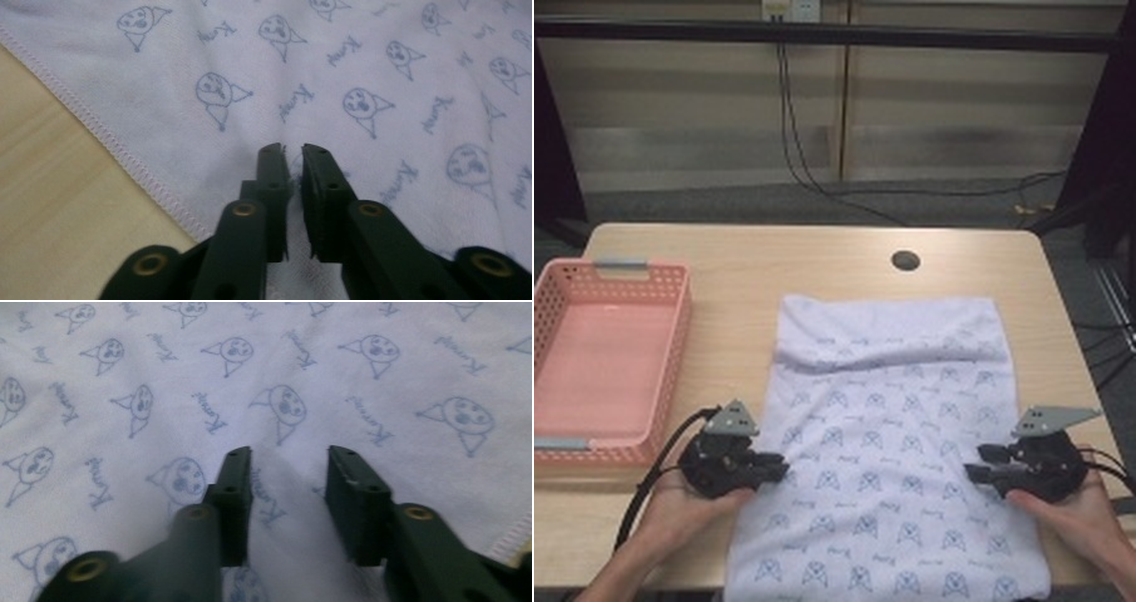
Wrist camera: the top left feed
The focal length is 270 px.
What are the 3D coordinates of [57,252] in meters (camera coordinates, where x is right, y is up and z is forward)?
(-0.084, -0.041, 0.108)

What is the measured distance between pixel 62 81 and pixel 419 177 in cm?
17.2

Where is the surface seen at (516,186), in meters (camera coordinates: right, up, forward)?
(0.139, -0.021, 0.151)

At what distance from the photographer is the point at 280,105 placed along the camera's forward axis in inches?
5.37

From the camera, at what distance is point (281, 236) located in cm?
7.9

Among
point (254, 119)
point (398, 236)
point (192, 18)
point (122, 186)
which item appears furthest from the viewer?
point (192, 18)

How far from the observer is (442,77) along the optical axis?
0.18 metres

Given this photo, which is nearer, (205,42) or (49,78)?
(49,78)

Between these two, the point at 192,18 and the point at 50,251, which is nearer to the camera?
the point at 50,251

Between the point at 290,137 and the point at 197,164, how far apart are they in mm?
46

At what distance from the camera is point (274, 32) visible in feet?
0.54

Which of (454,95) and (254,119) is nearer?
(254,119)

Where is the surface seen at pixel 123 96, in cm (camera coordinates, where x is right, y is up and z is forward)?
(-6.4, 2.4, 12.1)

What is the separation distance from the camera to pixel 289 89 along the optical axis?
0.15 m

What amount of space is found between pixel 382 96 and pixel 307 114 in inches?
2.15

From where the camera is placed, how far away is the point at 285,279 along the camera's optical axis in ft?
0.32

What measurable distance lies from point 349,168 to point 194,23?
11.7 cm

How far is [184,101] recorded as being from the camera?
123 mm

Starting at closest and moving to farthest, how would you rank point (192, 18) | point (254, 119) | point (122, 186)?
1. point (122, 186)
2. point (254, 119)
3. point (192, 18)

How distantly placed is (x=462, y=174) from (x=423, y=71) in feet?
0.25

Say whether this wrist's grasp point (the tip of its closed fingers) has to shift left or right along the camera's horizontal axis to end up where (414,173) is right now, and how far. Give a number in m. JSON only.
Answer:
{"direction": "right", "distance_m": 0.065}

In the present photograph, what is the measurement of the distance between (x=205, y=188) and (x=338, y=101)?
0.09 m

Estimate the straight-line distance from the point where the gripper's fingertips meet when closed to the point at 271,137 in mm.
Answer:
19

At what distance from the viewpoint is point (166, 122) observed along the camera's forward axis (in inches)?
4.64

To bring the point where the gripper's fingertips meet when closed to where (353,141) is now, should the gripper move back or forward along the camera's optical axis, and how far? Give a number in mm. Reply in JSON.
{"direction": "forward", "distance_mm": 27}

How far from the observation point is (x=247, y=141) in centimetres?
12.0

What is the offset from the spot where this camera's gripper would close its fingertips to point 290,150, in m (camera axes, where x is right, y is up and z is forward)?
(0.002, 0.007, 0.013)
